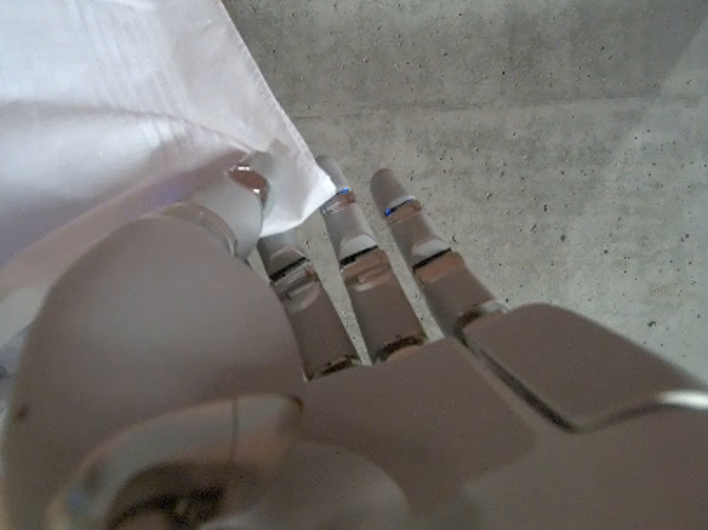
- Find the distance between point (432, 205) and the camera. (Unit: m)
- 0.755 metres
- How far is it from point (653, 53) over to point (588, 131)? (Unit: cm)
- 15.8 centimetres
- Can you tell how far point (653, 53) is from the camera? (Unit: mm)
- 785 millimetres
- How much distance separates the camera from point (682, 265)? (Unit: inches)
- 30.4 inches
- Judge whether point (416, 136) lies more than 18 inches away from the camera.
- yes
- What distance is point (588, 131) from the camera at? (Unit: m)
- 0.774 metres
